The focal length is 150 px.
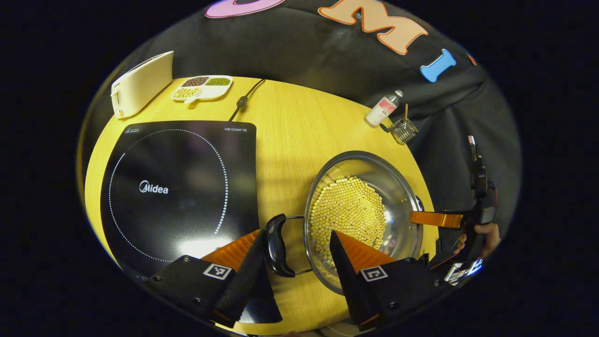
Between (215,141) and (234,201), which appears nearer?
(234,201)

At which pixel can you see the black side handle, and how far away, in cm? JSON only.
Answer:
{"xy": [275, 245], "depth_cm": 12.2}

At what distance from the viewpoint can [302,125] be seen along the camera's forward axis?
35.8cm

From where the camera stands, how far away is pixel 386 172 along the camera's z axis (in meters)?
0.27

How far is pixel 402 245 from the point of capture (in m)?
0.21

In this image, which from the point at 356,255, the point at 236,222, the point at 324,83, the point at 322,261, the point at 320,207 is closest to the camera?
the point at 356,255

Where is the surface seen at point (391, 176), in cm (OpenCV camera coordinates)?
(19.2, 1.2, 27.1)

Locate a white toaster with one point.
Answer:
(141,84)

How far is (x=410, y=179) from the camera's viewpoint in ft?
1.47

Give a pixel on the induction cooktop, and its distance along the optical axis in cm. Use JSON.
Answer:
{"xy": [175, 185], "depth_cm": 13.5}

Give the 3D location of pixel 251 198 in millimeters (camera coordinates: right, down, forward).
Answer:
(-56, 35, 166)

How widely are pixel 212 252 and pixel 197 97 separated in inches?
14.95

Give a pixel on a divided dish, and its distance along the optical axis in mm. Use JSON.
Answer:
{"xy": [201, 86], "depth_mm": 288}

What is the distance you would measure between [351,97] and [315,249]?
0.66m

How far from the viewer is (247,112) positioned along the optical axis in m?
0.32

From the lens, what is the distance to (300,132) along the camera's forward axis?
34.2cm

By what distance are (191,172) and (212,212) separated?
0.06m

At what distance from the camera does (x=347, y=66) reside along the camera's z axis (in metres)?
0.40

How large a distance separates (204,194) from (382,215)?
32.0cm

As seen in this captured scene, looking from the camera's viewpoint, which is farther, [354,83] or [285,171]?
[354,83]

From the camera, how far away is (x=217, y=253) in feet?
0.27
